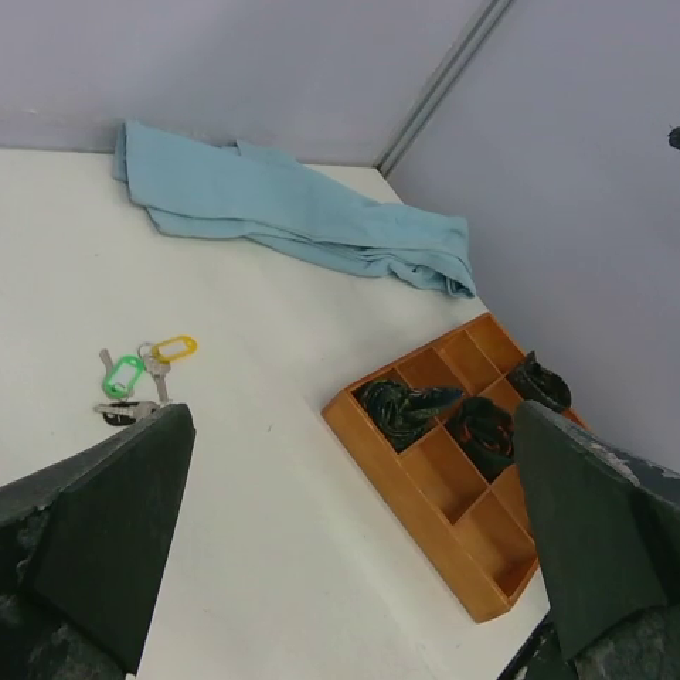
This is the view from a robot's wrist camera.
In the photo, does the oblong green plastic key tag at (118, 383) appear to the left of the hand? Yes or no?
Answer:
Yes
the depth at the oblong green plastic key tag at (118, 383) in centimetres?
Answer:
48.0 centimeters
